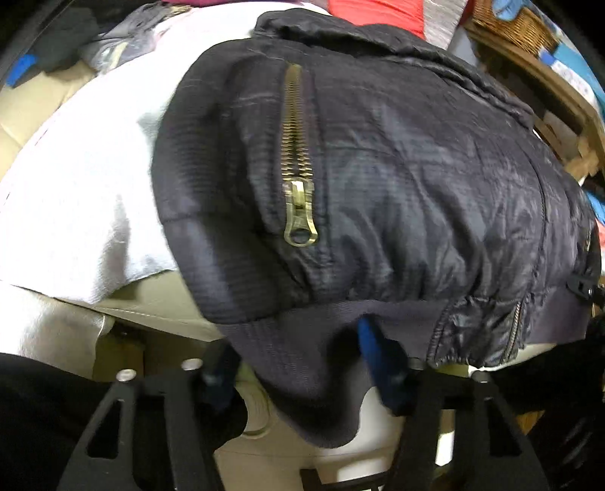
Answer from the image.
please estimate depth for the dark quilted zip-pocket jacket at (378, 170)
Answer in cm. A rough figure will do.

9

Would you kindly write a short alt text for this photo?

A dark padded jacket with a brass-coloured zipper is draped in front of two black gripper fingers in a cluttered room.

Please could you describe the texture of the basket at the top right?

The basket has a woven, wicker-like texture.

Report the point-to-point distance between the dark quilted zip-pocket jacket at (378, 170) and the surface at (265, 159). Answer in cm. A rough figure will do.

5

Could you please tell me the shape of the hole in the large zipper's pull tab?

The hole in the pull tab is round.

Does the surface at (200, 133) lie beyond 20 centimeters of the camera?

no

